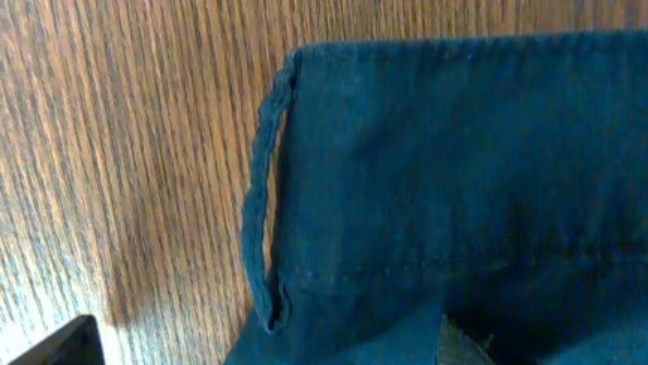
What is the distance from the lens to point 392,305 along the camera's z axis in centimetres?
10.6

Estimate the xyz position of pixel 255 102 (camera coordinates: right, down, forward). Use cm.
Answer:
(-1.5, -1.7, 10.0)

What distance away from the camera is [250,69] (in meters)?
0.099

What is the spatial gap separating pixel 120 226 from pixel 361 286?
0.052 metres

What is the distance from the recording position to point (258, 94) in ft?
0.328

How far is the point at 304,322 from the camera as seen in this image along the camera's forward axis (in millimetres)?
105

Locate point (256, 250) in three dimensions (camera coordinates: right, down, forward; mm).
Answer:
(-15, 15, 104)

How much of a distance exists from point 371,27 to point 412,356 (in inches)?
2.82

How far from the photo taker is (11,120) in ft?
0.292

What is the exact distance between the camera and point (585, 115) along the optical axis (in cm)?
10.7

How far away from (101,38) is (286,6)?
0.122 feet

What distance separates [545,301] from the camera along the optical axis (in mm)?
110

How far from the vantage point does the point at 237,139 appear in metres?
0.101

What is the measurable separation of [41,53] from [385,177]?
0.237 feet

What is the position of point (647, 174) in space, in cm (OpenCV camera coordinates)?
(6.8, -0.2, 11.0)

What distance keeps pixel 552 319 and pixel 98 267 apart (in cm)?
9.9

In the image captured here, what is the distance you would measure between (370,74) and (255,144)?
27 millimetres

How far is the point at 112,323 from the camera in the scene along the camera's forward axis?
103mm
